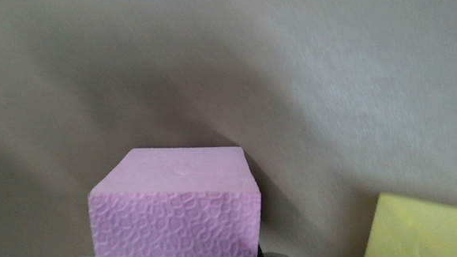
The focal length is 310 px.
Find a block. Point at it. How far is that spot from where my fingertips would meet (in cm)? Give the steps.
Where the fingertips would meet: pixel (186, 234), depth ≈ 16.4 cm
Block: pixel (175, 212), depth ≈ 10.6 cm
Ahead = object depth - fingertip depth = 10.6 - 16.4 = -5.8 cm
Right of the fingertips ≈ 0.0 cm
Down from the fingertips ≈ -2.9 cm
Straight-line distance = √(ahead² + right² + down²) = √((-5.8)² + 0.0² + (-2.9)²) = 6.5 cm
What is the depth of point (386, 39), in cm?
14.3
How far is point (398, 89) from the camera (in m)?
0.14
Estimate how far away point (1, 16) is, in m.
0.18
